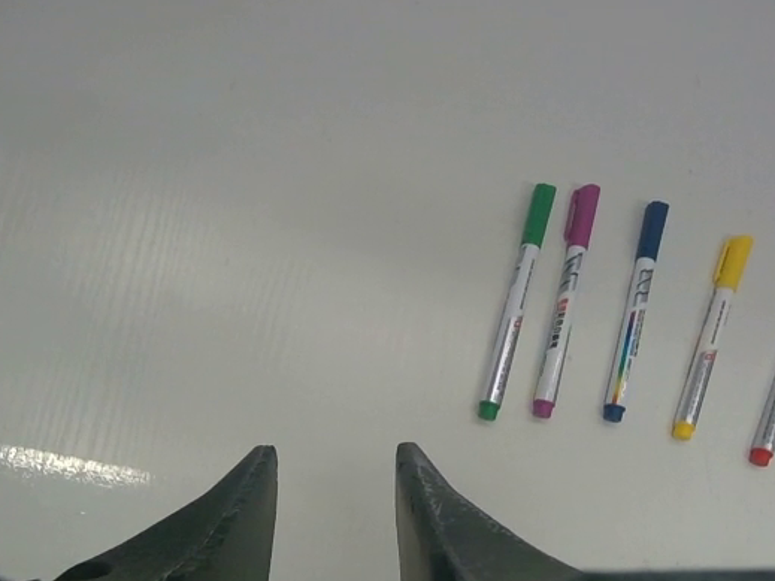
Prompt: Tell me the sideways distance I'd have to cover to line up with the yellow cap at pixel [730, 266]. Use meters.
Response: That's 0.233 m right.

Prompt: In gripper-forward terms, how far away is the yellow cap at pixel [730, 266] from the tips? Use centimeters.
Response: 19.8 cm in the pointing direction.

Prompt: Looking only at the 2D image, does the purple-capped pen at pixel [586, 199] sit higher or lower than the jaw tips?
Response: In the 2D image, the purple-capped pen at pixel [586, 199] appears higher than the jaw tips.

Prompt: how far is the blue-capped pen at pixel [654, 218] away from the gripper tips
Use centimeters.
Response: Something like 28.7 cm.

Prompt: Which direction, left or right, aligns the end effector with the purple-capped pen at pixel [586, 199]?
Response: right

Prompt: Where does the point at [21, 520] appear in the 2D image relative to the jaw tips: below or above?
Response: The point at [21, 520] appears below the jaw tips in the 2D image.

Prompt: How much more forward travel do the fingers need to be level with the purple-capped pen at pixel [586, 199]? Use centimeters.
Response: Close to 21.1 cm.

